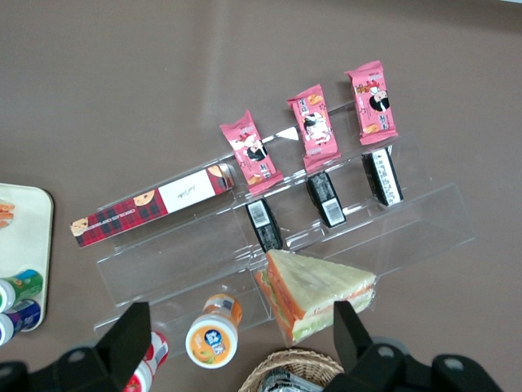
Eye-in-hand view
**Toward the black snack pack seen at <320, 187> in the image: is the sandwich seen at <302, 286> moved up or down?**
up

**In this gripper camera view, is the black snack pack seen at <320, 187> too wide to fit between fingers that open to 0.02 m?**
yes

